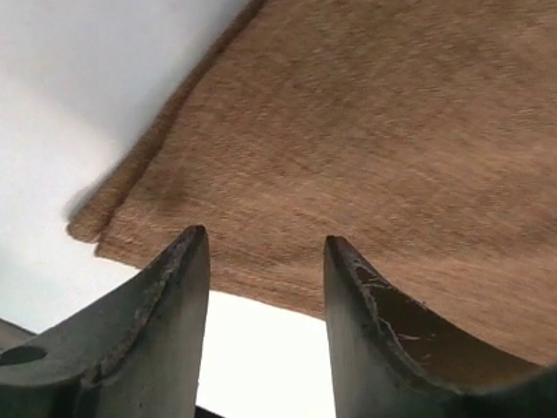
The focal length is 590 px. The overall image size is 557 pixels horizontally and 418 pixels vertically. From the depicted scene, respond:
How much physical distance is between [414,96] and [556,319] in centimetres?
12.8

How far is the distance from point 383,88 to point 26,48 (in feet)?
0.27

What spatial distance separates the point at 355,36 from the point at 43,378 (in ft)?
0.33

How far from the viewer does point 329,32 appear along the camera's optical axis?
0.429ft

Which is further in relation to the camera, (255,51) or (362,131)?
(362,131)

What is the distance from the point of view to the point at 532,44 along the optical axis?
14.1 centimetres

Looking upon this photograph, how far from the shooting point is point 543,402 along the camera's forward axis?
0.04 m

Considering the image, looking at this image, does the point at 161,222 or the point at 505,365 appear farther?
the point at 161,222

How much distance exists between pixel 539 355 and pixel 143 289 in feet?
0.64

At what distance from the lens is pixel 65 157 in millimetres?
143

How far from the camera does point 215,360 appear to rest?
0.22 metres

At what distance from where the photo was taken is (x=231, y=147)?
14.9 cm

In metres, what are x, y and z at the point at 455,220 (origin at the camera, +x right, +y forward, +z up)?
(0.054, 0.181, -0.003)

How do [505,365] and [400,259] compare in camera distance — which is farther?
[400,259]

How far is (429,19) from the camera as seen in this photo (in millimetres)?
133

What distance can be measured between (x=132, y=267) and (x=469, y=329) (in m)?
0.13

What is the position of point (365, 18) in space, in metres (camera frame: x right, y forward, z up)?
(0.019, 0.130, 0.042)

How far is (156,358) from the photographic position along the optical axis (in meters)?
0.09

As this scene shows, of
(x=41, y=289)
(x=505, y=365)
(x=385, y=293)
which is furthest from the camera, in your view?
(x=41, y=289)

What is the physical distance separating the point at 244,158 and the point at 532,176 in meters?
0.09

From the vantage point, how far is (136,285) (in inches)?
4.22

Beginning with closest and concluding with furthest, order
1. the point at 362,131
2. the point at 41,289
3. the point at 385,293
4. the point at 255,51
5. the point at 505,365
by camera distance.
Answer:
the point at 505,365, the point at 385,293, the point at 255,51, the point at 362,131, the point at 41,289

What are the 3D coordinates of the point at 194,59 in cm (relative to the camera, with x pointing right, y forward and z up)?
(-1.9, 13.1, 3.4)
